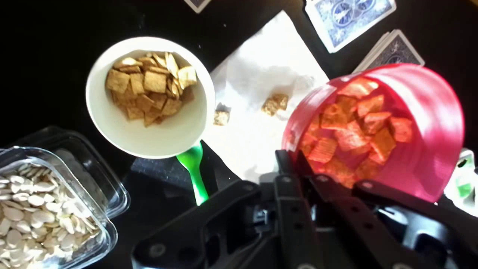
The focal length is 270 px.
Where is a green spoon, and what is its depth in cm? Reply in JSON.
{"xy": [189, 158], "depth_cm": 34.0}
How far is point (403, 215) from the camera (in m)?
0.10
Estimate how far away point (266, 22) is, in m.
0.30
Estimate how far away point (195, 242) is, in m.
0.09
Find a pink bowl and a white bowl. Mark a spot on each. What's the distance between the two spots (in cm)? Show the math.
Pink bowl: at (420, 96), depth ≈ 17.3 cm
White bowl: at (163, 140), depth ≈ 29.2 cm
Offset across the image ≈ 19.8 cm
Depth offset = 29.2 − 17.3 = 11.9 cm
Total distance = √(offset across the image² + depth offset²) = √(19.8² + 11.9²) = 23.1 cm
